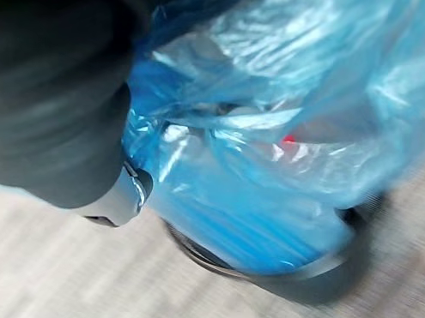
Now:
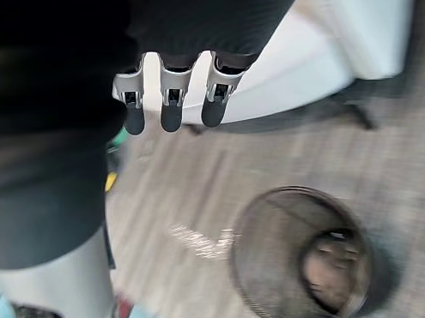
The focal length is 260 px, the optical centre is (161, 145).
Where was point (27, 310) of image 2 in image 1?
on the gripper
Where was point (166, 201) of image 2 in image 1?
hidden
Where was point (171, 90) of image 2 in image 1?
moved
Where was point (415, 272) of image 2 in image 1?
[391, 296]
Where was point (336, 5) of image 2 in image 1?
out of view
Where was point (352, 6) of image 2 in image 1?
out of view
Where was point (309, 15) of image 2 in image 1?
out of view
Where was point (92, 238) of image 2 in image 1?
on the gripper
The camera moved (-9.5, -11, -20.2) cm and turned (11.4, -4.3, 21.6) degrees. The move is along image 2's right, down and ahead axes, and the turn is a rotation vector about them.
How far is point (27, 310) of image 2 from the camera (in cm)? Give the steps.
Same point in image 1: it moves with the camera, so can't triangulate
Estimated depth: about 6.9 cm
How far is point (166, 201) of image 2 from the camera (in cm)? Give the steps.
Same point in image 1: hidden, so can't triangulate
Estimated depth: about 109.1 cm
